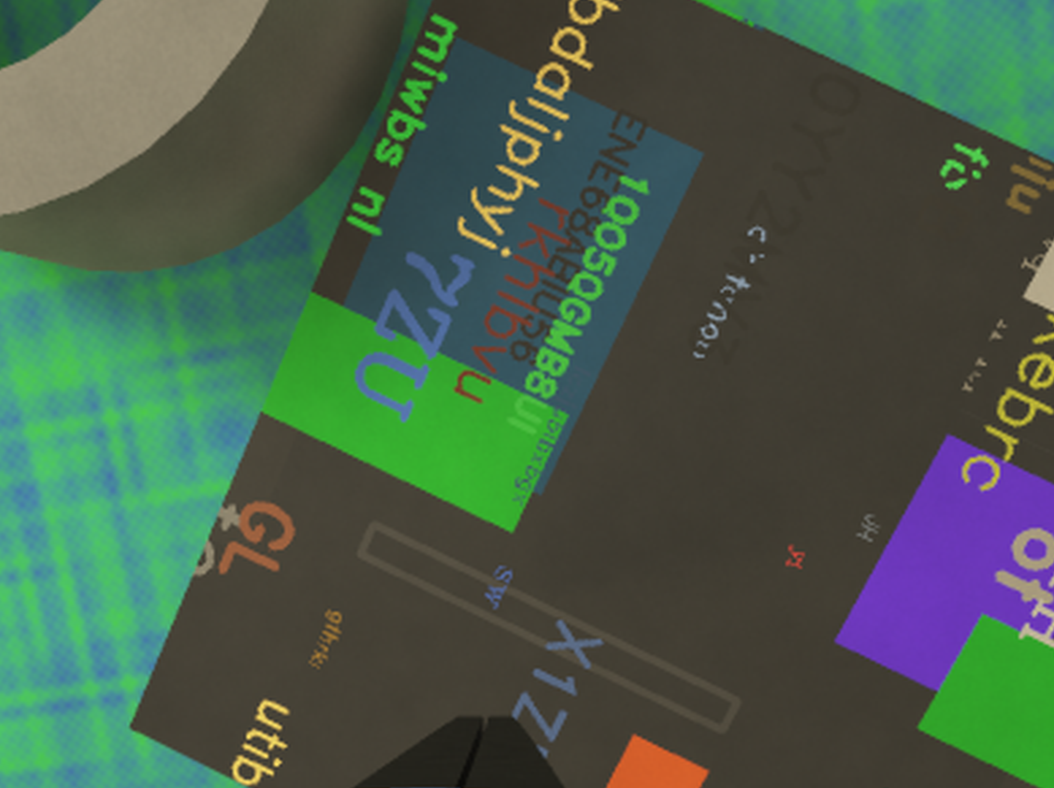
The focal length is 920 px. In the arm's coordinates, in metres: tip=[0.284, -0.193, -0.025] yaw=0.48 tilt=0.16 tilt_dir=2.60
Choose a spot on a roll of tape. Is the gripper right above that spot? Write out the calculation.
Roll of tape: pixel (66, 134)
Spot straight below the gripper: (515, 678)
Error right in the picture: about -0.058 m
Error up in the picture: about 0.081 m
Picture right, in the arm's axes = (cos(yaw), sin(yaw)) = (cos(0.48), sin(0.48)) = (0.887, 0.462)
Picture up, in the arm's axes = (-sin(yaw), cos(yaw)) = (-0.462, 0.887)
Move = error right * picture right + error up * picture up = -0.058 * (0.887, 0.462) + 0.081 * (-0.462, 0.887) = (-0.089, 0.045) m
Target = tip + move = (0.284, -0.193) + (-0.089, 0.045) = (0.195, -0.148) m
Distance to move = sqrt((-0.089)^2 + 0.045^2) = 0.100 m
Lined up (within 0.02 m)? 0.100 >= 0.02, so no
